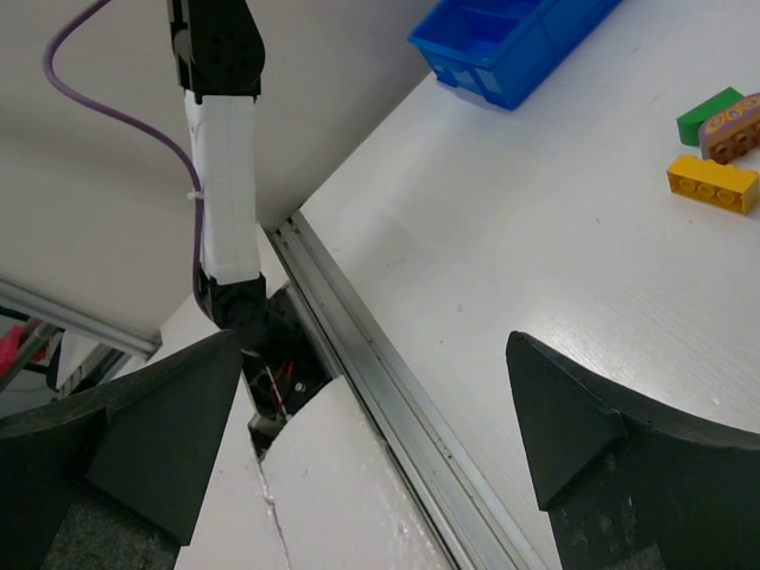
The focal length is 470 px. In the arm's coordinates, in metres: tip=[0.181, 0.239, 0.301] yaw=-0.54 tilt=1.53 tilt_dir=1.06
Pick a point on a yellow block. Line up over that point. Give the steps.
Yellow block: pixel (727, 187)
Where the gripper would land: (603, 503)
Error right in the picture ≈ 0.158 m
Error up in the picture ≈ 0.205 m
Picture right, in the arm's axes = (cos(yaw), sin(yaw)) = (cos(-0.54), sin(-0.54)) = (0.858, -0.514)
Picture up, in the arm's axes = (-sin(yaw), cos(yaw)) = (0.514, 0.858)
Move = error right × picture right + error up × picture up = 0.158 × (0.858, -0.514) + 0.205 × (0.514, 0.858) = (0.241, 0.095) m
New position = tip + move = (0.181, 0.239) + (0.241, 0.095) = (0.422, 0.334) m
Length of the move = √(0.241² + 0.095²) = 0.259 m
Lined up already (within 0.02 m)? 0.259 ≥ 0.02, so no
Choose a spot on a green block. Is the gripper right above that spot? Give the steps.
Green block: pixel (690, 121)
Where the gripper would land: (603, 503)
Error right in the picture ≈ 0.159 m
Error up in the picture ≈ 0.285 m
Picture right, in the arm's axes = (cos(yaw), sin(yaw)) = (cos(-0.54), sin(-0.54)) = (0.858, -0.514)
Picture up, in the arm's axes = (-sin(yaw), cos(yaw)) = (0.514, 0.858)
Move = error right × picture right + error up × picture up = 0.159 × (0.858, -0.514) + 0.285 × (0.514, 0.858) = (0.283, 0.163) m
New position = tip + move = (0.181, 0.239) + (0.283, 0.163) = (0.464, 0.402) m
Length of the move = √(0.283² + 0.163²) = 0.327 m
Lined up (within 0.02 m)? 0.327 ≥ 0.02, so no
